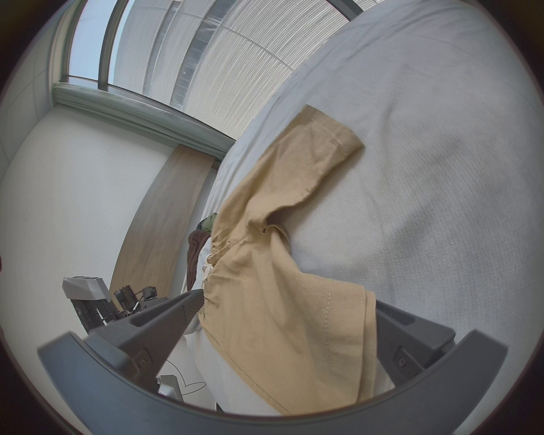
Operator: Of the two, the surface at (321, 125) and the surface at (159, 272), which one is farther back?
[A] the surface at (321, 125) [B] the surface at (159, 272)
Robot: B
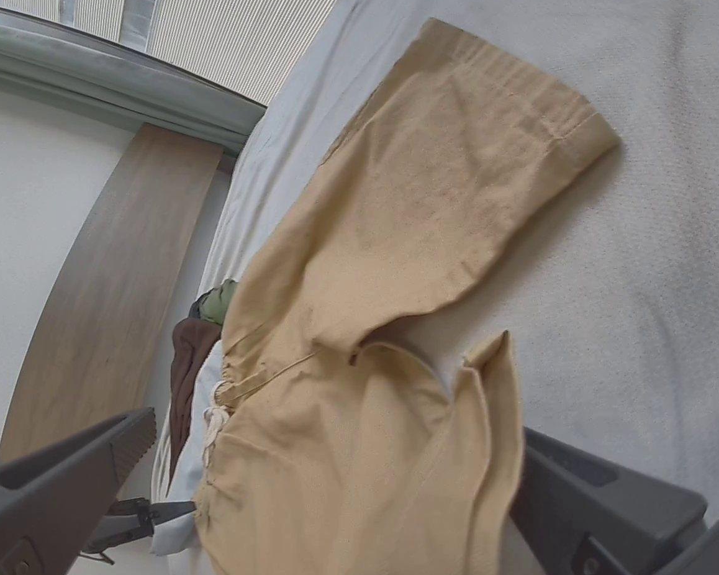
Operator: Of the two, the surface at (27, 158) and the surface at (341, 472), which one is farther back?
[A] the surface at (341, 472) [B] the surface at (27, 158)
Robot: B
